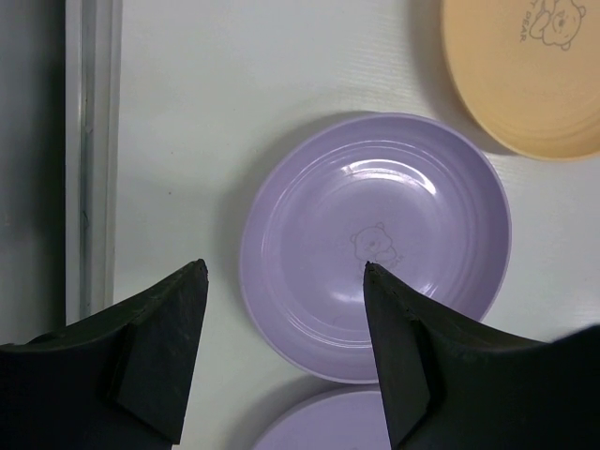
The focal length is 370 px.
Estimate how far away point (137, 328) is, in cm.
8.2
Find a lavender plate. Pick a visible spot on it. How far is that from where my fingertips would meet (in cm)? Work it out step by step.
Where the fingertips would meet: pixel (286, 271), depth ≈ 14.9 cm
Lavender plate: pixel (392, 191), depth ≈ 26.6 cm
Forward = object depth - fingertip depth = 26.6 - 14.9 = 11.7 cm
Right of the fingertips ≈ 7.1 cm
Down from the fingertips ≈ -4.3 cm
Straight-line distance = sqrt(forward^2 + right^2 + down^2) = sqrt(11.7^2 + 7.1^2 + (-4.3)^2) = 14.3 cm
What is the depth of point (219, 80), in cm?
23.4
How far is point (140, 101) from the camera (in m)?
0.23
